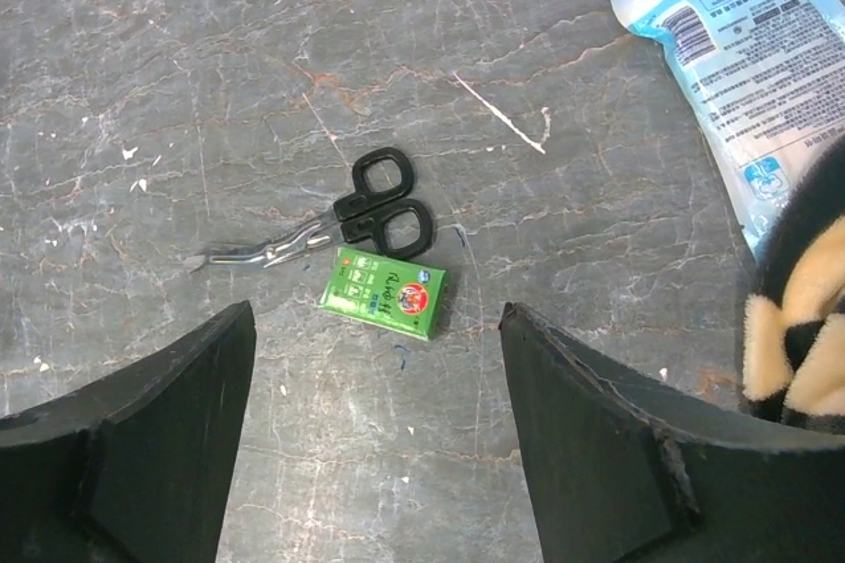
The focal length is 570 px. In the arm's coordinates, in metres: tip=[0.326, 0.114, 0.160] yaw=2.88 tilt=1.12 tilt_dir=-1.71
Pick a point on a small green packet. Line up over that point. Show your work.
Small green packet: at (383, 292)
Spot straight below the gripper: (454, 343)
Gap right in the picture ≈ -0.031 m
Gap up in the picture ≈ 0.025 m
Picture right, in the arm's axes = (cos(yaw), sin(yaw)) = (cos(2.88), sin(2.88)) = (-0.966, 0.259)
Picture up, in the arm's axes = (-sin(yaw), cos(yaw)) = (-0.259, -0.966)
Move = gap right × picture right + gap up × picture up = -0.031 × (-0.966, 0.259) + 0.025 × (-0.259, -0.966) = (0.023, -0.032) m
Goal = tip + move = (0.326, 0.114) + (0.023, -0.032) = (0.349, 0.082) m
Distance to move = √(0.023² + (-0.032)²) = 0.039 m
Lined up before the move (within 0.02 m)? 0.039 ≥ 0.02, so no
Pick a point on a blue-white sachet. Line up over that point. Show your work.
Blue-white sachet: at (778, 62)
Spot straight below the gripper: (454, 343)
Gap right in the picture ≈ 0.156 m
Gap up in the picture ≈ 0.124 m
Picture right, in the arm's axes = (cos(yaw), sin(yaw)) = (cos(2.88), sin(2.88)) = (-0.966, 0.259)
Picture up, in the arm's axes = (-sin(yaw), cos(yaw)) = (-0.259, -0.966)
Move = gap right × picture right + gap up × picture up = 0.156 × (-0.966, 0.259) + 0.124 × (-0.259, -0.966) = (-0.183, -0.079) m
Goal = tip + move = (0.326, 0.114) + (-0.183, -0.079) = (0.143, 0.035) m
Distance to move = √((-0.183)² + (-0.079)²) = 0.199 m
Lined up before the move (within 0.02 m)? 0.199 ≥ 0.02, so no
